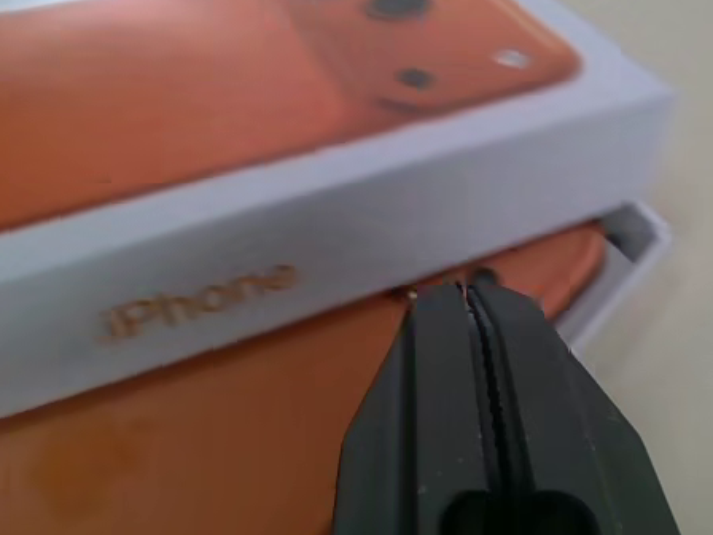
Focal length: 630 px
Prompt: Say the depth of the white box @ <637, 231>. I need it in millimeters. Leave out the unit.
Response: 135

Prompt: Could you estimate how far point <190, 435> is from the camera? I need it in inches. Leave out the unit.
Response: 4.1

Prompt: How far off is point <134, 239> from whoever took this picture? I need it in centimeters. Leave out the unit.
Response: 9.6

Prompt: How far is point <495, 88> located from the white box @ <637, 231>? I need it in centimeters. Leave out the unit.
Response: 4.9

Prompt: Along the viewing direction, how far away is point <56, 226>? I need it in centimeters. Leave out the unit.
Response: 9.8

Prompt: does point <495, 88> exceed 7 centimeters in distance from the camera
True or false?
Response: True

